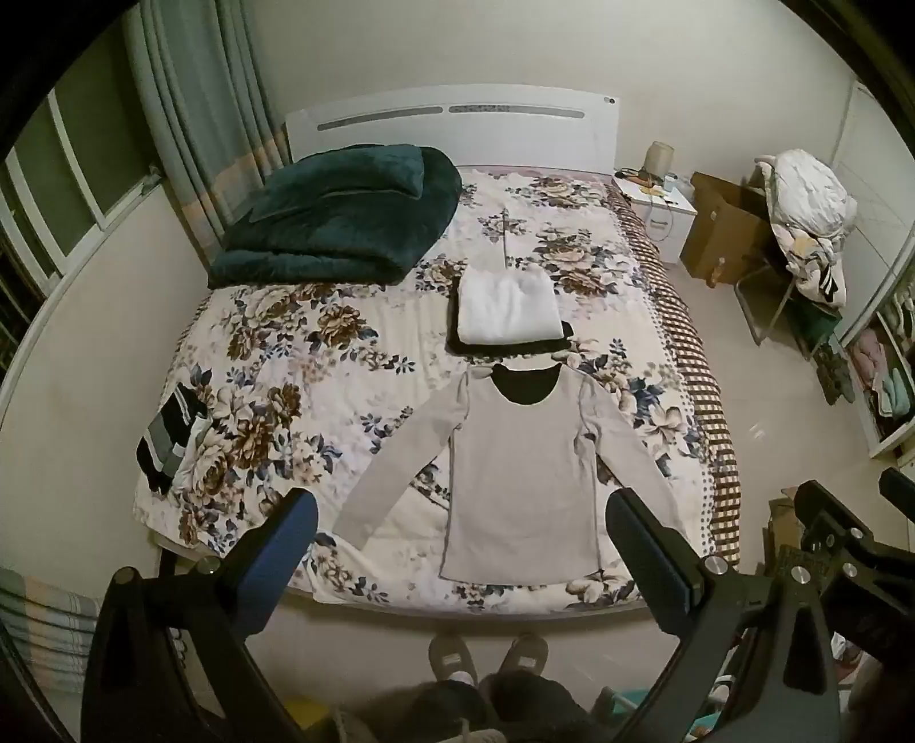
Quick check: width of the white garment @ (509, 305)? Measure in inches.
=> 9.4in
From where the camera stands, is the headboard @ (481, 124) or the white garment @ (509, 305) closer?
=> I'd say the white garment.
